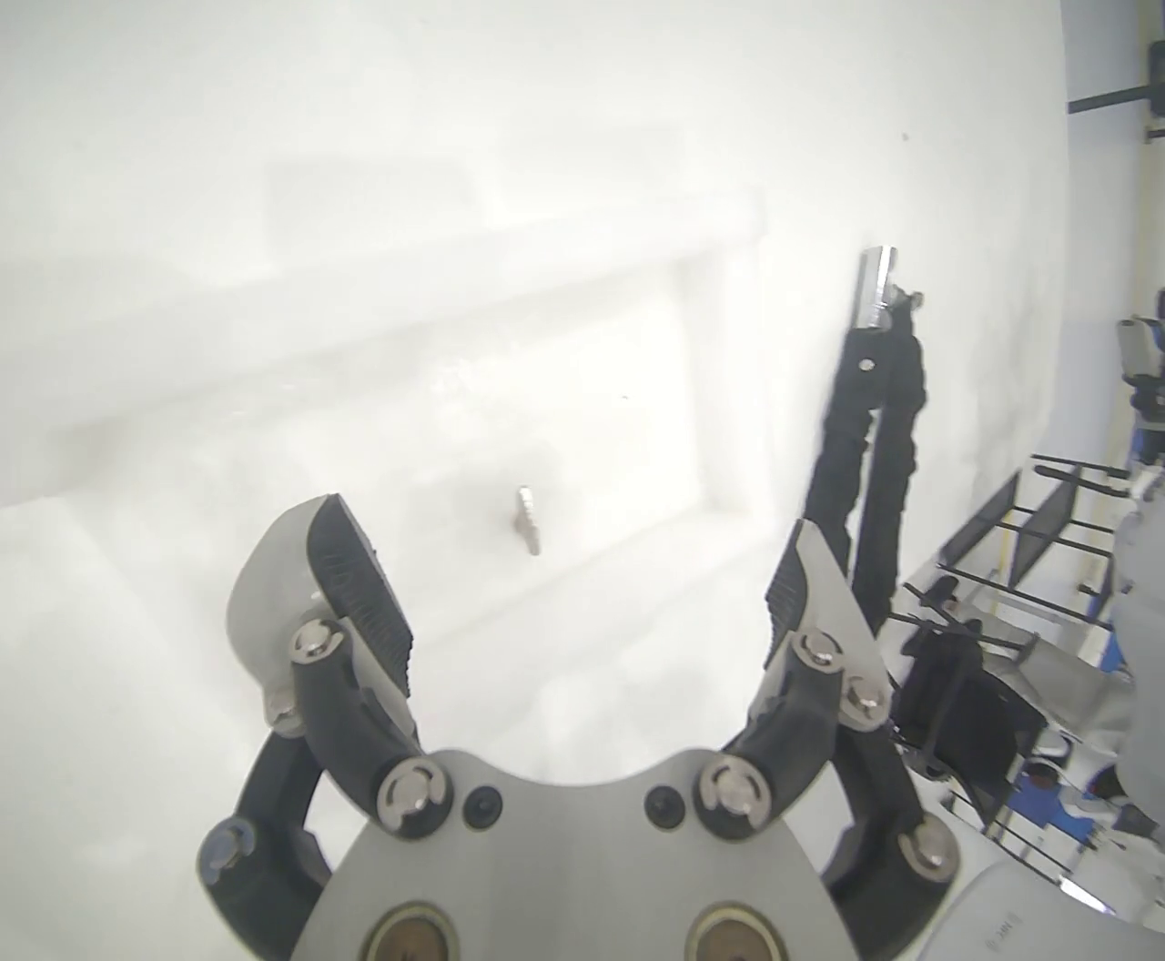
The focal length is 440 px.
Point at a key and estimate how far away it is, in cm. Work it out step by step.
Pixel: (528, 519)
Edges: (518, 488), (531, 554)
Apparent span = √((531 − 518)² + (554 − 488)²) = 67 px
Physical span ≈ 3.0 cm
Distance = focal length × physical span / apparent span = 440 × 3.0 / 67 = 19.7 cm
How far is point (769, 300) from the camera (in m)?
0.239
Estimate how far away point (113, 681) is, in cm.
12.9
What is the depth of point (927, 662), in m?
1.671
